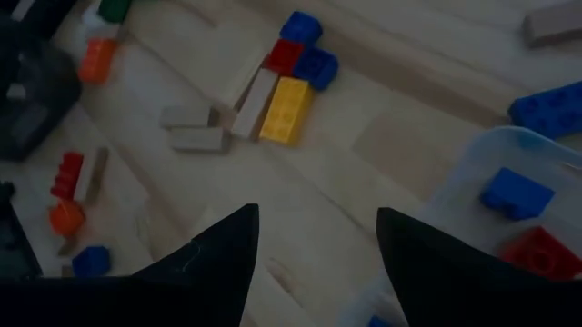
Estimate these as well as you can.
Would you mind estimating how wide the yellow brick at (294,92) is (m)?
roughly 0.036m

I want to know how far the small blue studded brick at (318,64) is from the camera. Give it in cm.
Its depth is about 28.2cm.

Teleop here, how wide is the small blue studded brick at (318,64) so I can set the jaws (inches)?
About 1.5in across.

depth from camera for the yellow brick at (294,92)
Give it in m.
Somewhere near 0.290m.

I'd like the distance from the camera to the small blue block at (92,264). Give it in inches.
13.3in, roughly.

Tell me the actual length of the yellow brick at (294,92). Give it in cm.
6.4cm end to end.

